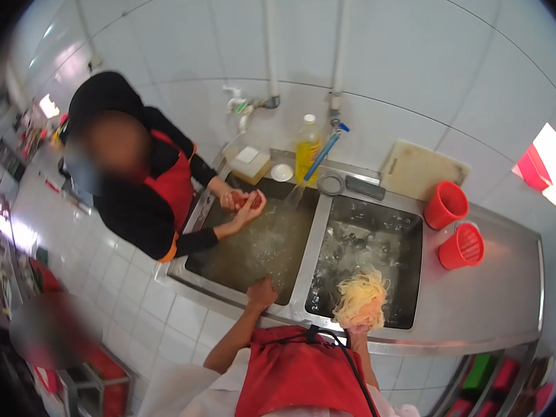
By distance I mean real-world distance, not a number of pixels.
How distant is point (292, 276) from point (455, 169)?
2.620ft

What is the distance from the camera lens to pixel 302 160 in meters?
0.727

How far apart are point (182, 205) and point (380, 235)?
825mm

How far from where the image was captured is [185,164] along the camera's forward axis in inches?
25.08

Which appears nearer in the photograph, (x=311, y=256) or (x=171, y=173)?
(x=171, y=173)

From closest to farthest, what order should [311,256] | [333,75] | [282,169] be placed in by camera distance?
[333,75] → [311,256] → [282,169]

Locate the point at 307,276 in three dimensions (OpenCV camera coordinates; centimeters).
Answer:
(9.3, 22.0, 66.7)

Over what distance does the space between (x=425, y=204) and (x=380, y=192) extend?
0.684ft

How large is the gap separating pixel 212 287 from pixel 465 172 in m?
1.046

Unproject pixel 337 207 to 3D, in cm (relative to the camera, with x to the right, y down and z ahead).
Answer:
(28.5, -0.5, 98.9)

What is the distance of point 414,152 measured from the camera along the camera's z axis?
64.4 cm

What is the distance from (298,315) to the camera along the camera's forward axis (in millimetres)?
610

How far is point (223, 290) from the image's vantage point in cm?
63.9

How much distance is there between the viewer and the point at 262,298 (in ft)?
1.997

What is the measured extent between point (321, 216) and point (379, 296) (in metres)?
0.353

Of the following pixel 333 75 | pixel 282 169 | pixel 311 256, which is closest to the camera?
pixel 333 75

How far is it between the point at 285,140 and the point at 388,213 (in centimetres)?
53.3

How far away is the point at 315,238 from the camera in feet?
2.382

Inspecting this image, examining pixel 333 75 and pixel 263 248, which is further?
pixel 263 248

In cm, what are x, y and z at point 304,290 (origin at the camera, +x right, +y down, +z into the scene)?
(8.3, 26.4, 64.6)

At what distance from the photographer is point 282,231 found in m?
0.916

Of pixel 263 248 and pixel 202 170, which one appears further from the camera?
pixel 263 248

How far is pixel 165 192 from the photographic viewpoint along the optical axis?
55.4cm
